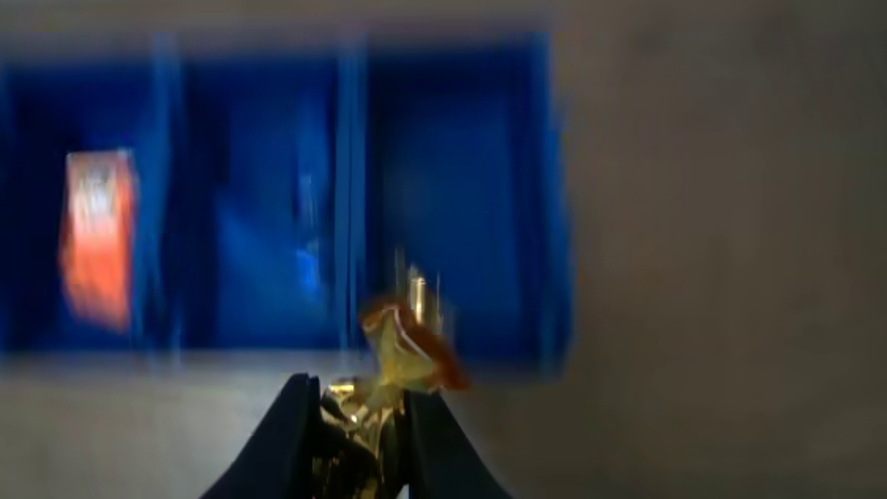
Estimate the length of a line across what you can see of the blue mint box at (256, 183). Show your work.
True size ~ 16.2 cm
Edges: (253, 348), (259, 54)
Size in the image = sqrt((259 - 253)**2 + (348 - 54)**2) = 294 px
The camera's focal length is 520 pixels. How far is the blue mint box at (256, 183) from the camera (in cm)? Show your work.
Depth = focal length * true size / size in the image = 520 * 16.2 / 294 = 28.7 cm
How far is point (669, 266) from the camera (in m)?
0.301
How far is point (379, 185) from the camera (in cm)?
30.7
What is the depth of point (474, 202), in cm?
31.6
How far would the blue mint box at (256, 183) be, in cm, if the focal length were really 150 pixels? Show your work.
Depth = focal length * true size / size in the image = 150 * 16.2 / 294 = 8.3 cm
